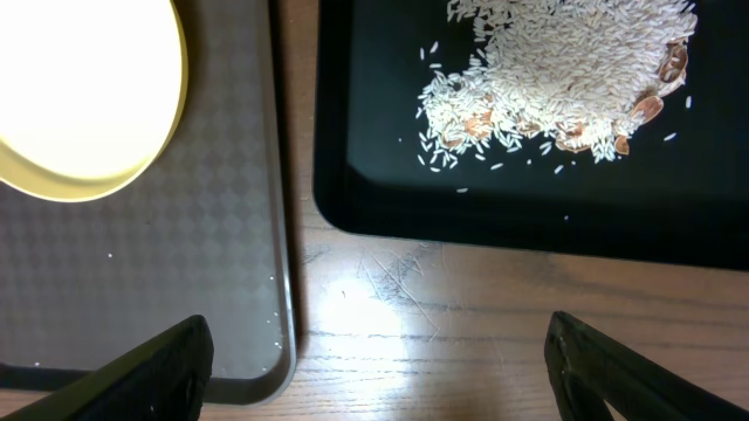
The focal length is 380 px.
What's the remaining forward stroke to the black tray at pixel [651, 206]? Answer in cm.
About 13.3 cm

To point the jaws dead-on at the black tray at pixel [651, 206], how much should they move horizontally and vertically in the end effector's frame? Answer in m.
0.165 m right and 0.020 m down

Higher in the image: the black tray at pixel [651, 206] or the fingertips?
The black tray at pixel [651, 206]

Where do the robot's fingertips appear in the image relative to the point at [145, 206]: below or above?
Below

